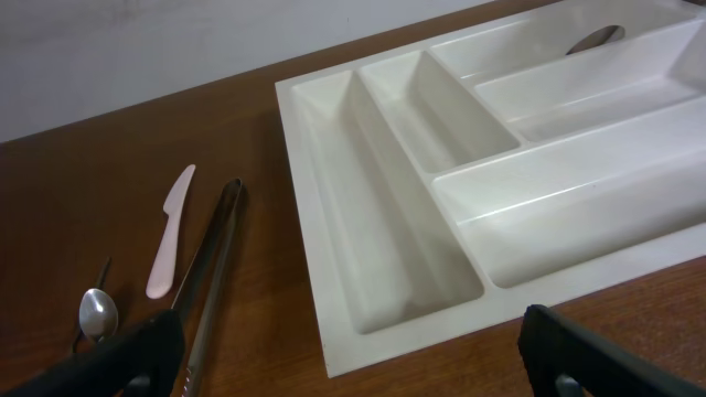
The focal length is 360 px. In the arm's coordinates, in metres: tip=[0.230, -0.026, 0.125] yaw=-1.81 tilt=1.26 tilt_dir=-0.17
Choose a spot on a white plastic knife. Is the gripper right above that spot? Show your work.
White plastic knife: pixel (160, 280)
Going straight down, the gripper lands: below the picture
Offset right in the picture: about -0.186 m
Offset up in the picture: about 0.116 m
Picture right, in the arm's axes = (cos(yaw), sin(yaw)) = (cos(-1.81), sin(-1.81)) = (-0.237, -0.972)
Picture up, in the arm's axes = (-sin(yaw), cos(yaw)) = (0.972, -0.237)
Move = offset right * picture right + offset up * picture up = -0.186 * (-0.237, -0.972) + 0.116 * (0.972, -0.237) = (0.157, 0.153) m
New position = tip + move = (0.230, -0.026) + (0.157, 0.153) = (0.387, 0.127) m
Distance to move = sqrt(0.157^2 + 0.153^2) = 0.219 m
Lined up (within 0.02 m)? 0.219 >= 0.02, so no
